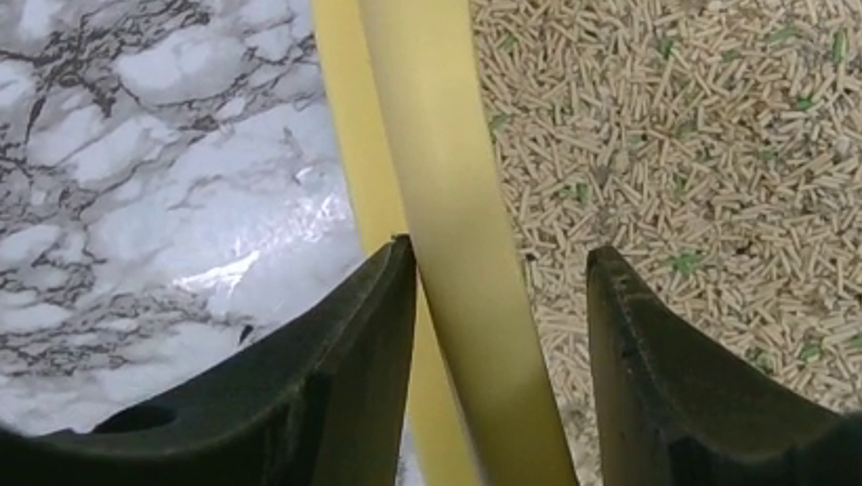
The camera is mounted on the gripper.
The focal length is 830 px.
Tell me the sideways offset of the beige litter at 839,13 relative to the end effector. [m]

Right by 0.094 meters.

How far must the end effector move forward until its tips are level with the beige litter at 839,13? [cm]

10.1 centimeters.

